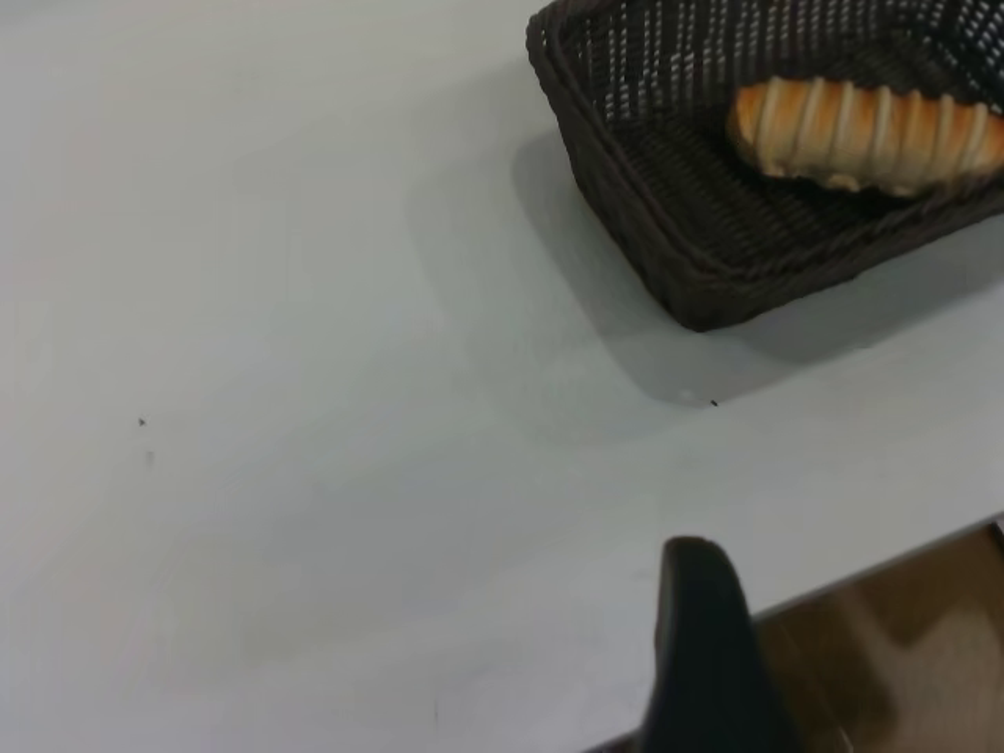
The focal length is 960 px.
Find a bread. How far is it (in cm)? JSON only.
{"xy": [835, 134], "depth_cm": 48.6}
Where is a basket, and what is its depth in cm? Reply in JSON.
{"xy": [727, 242], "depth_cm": 51.0}
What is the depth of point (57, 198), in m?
0.56
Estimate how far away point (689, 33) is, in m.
0.52
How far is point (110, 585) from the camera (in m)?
0.45
